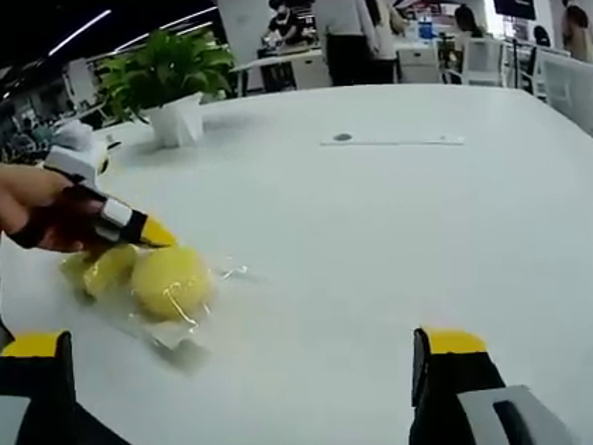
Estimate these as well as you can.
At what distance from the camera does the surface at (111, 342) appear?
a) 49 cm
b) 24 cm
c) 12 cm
b
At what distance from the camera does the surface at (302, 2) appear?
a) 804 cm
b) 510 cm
b
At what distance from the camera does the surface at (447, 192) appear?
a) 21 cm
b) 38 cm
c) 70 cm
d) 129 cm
b
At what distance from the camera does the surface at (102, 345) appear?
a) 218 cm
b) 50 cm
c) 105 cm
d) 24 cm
d
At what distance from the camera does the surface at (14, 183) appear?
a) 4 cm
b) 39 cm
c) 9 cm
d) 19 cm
d
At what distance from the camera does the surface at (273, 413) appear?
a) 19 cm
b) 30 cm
a
